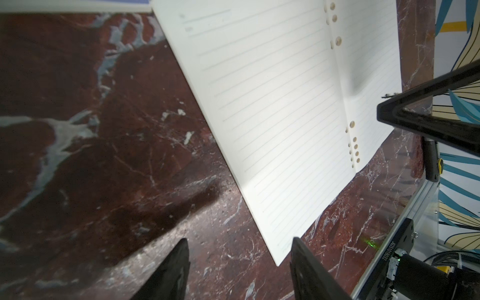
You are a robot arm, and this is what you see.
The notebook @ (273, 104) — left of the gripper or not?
no
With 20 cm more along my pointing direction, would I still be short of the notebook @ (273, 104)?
no
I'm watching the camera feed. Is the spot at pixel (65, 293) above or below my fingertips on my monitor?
below
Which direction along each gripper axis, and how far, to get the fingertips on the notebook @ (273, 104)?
right: 2.8 cm / up: 5.6 cm / forward: 7.8 cm
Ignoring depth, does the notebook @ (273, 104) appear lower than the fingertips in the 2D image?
no
